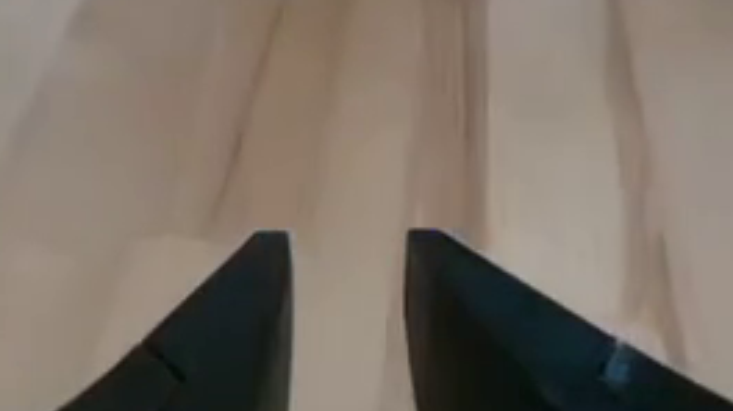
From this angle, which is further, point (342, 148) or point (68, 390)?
point (342, 148)

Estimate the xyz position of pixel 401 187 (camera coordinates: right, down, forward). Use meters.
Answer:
(0.009, -0.006, 0.259)

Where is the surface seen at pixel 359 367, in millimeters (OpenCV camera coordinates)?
(-3, 38, 220)

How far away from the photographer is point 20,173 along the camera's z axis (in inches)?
9.82

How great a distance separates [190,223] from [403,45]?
101 millimetres

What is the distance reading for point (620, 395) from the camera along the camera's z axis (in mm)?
70

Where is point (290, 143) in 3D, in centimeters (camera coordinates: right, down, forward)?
(-2.3, -1.9, 26.6)

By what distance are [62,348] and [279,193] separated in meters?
0.07

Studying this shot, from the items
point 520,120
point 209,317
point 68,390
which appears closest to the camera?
point 209,317

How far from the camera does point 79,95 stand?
27.2cm

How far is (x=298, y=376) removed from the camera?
0.713 feet

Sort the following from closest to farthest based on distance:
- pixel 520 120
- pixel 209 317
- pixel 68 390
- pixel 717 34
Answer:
1. pixel 209 317
2. pixel 68 390
3. pixel 520 120
4. pixel 717 34

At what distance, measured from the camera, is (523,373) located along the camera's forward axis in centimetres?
7.3

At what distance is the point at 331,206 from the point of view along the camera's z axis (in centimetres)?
25.2

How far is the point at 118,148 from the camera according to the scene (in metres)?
0.26

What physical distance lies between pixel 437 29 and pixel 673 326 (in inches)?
4.90

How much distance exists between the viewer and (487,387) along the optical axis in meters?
0.08

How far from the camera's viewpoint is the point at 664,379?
7.2 centimetres

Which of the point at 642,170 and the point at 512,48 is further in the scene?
the point at 512,48

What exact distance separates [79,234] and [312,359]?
0.07 meters

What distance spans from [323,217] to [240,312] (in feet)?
0.55

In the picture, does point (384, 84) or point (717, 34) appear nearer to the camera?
point (384, 84)

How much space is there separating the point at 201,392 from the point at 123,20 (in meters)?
0.25
